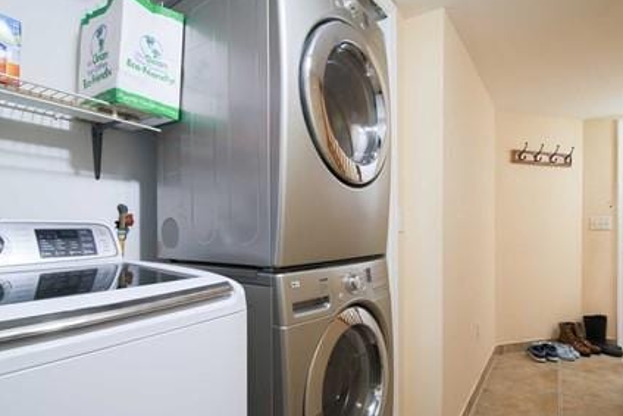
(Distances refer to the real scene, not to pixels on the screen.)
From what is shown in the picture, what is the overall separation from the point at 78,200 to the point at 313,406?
1045mm

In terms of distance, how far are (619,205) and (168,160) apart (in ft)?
13.5

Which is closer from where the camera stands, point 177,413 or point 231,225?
point 177,413

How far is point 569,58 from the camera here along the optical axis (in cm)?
224

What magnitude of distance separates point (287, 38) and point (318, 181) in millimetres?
396

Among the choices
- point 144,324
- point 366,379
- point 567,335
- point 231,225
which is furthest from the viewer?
point 567,335

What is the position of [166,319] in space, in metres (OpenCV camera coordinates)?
(-0.26, 0.20, 0.61)

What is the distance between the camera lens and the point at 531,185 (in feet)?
11.0

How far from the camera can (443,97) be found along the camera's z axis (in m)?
1.69

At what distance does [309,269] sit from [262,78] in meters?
0.56

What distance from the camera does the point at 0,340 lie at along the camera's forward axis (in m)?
0.45

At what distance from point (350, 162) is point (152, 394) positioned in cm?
87

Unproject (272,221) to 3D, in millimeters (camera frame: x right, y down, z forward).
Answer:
(-104, 41, 957)

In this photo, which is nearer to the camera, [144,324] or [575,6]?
[144,324]

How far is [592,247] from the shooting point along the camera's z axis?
3437 millimetres

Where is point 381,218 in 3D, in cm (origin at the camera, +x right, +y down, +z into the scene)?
(28, 5, 137)

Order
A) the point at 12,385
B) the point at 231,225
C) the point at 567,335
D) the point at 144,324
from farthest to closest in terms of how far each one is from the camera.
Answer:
the point at 567,335 > the point at 231,225 > the point at 144,324 > the point at 12,385

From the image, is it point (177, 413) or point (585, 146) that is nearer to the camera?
point (177, 413)

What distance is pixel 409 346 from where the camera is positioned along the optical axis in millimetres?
1671

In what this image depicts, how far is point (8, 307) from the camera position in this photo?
0.51m

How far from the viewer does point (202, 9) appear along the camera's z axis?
1226mm

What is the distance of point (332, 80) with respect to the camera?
1285 mm

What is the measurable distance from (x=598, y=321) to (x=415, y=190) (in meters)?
3.01
